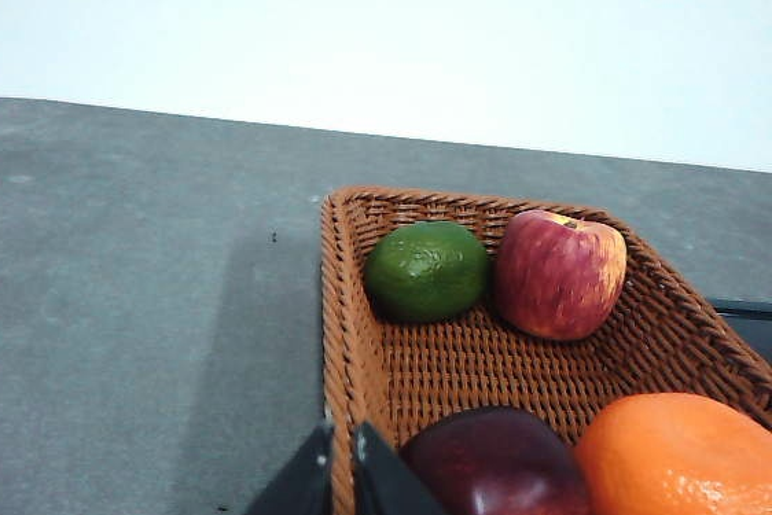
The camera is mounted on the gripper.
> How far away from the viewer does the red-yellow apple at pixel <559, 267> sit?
33 cm.
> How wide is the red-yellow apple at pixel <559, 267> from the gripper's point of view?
7 cm.
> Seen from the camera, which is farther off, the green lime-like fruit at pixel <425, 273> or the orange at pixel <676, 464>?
The green lime-like fruit.
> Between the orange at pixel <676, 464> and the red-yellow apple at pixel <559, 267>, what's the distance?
14 cm.
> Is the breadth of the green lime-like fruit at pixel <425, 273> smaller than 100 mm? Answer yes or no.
Yes.
